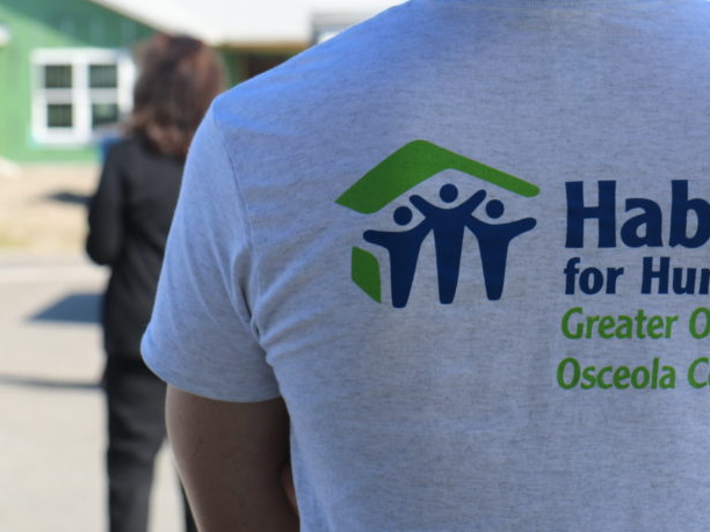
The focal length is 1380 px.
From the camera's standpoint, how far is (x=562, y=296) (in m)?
1.41

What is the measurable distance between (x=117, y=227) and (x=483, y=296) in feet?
11.8

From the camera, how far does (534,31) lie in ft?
4.73

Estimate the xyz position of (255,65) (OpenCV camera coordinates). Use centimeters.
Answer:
(-224, -454, 3114)

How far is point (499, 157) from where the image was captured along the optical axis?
1397 mm

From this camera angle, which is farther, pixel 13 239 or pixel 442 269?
pixel 13 239

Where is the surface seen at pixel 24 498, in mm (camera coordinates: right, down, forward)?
(-1681, 1190, 6914)

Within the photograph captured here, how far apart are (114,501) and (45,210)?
21.3m

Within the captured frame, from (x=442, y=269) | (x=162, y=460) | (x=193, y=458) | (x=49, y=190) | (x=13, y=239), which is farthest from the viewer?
(x=49, y=190)

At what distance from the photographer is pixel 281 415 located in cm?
164

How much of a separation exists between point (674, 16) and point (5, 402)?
8.50m

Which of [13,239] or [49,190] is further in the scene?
[49,190]

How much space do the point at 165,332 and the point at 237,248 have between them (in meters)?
0.19

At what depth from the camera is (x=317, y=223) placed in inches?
56.0

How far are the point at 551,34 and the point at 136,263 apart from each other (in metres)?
3.61

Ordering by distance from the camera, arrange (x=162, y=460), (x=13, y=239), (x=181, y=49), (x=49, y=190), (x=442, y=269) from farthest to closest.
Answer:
1. (x=49, y=190)
2. (x=13, y=239)
3. (x=162, y=460)
4. (x=181, y=49)
5. (x=442, y=269)

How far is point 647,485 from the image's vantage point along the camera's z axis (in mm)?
1428

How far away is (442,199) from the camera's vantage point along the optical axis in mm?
1399

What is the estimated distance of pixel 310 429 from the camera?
1504 mm

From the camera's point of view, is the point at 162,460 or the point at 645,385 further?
the point at 162,460

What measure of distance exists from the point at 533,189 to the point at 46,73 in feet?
96.2

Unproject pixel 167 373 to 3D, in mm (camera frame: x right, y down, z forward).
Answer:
(-220, 127, 1611)

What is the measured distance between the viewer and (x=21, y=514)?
6.65m
